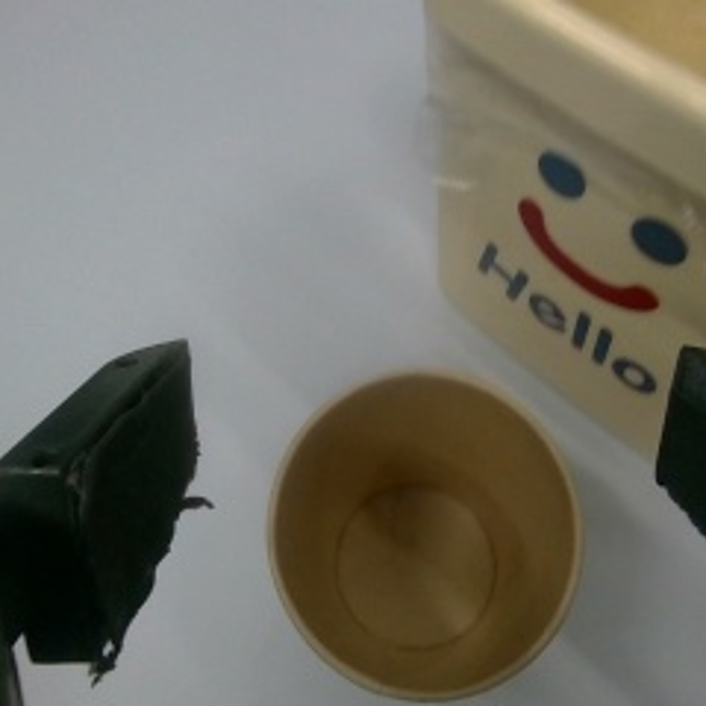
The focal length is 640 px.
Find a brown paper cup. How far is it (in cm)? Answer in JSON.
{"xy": [428, 519], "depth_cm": 22.2}
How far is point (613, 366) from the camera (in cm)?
19.7
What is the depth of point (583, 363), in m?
0.209
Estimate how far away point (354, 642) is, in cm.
17.6
